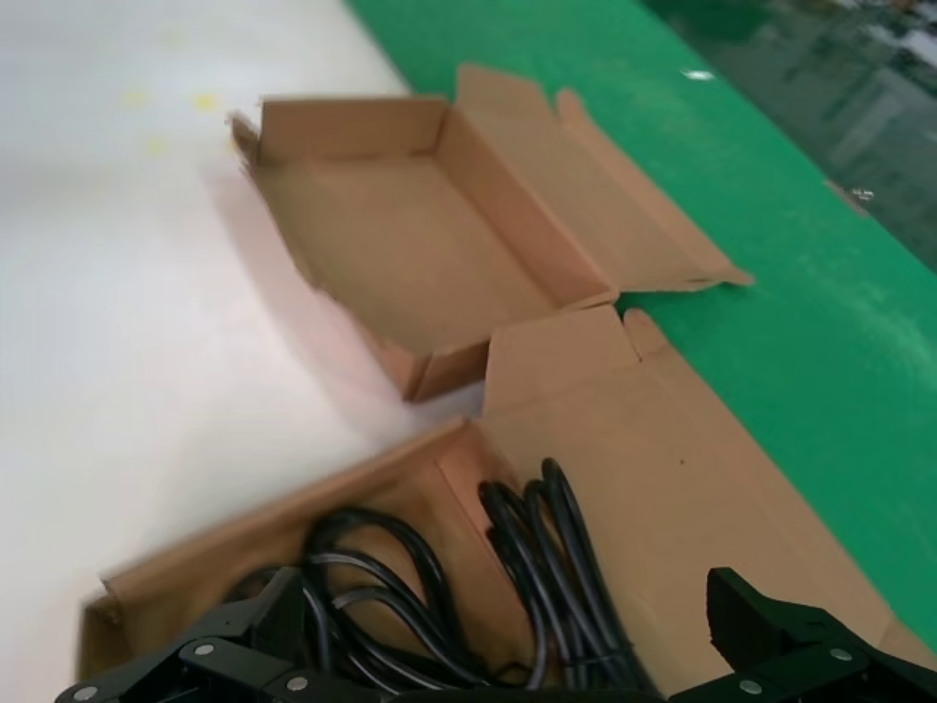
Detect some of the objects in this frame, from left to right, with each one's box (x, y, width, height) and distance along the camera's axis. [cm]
- open cardboard box: [79, 306, 858, 388]; 35.9 cm
- open cardboard box: [233, 66, 517, 334]; 49.1 cm
- black coiled cable: [300, 458, 353, 236]; 26.7 cm

